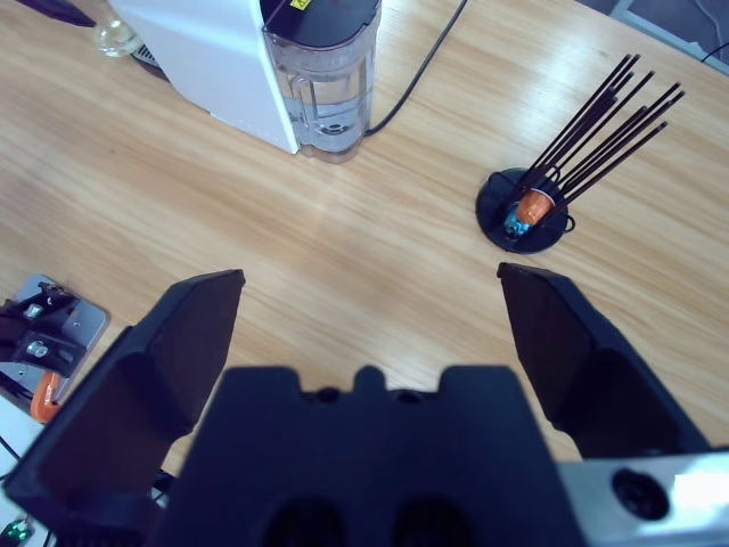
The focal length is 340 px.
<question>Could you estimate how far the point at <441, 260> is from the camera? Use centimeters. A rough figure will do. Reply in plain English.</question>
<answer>The distance from the camera to the point at <441, 260> is 41 cm.</answer>
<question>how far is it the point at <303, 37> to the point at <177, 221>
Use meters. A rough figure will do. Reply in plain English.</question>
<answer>The point at <303, 37> and the point at <177, 221> sit about 0.26 m from each other.</answer>
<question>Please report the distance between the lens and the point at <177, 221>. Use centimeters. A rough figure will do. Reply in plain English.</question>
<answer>The z-distance from the camera to the point at <177, 221> is 40 cm.</answer>
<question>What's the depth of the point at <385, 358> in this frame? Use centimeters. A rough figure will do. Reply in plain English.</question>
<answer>Seen from the camera, the point at <385, 358> lies at a depth of 38 cm.</answer>
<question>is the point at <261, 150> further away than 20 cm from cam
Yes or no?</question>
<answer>Yes.</answer>
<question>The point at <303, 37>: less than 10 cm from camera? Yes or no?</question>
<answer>No.</answer>
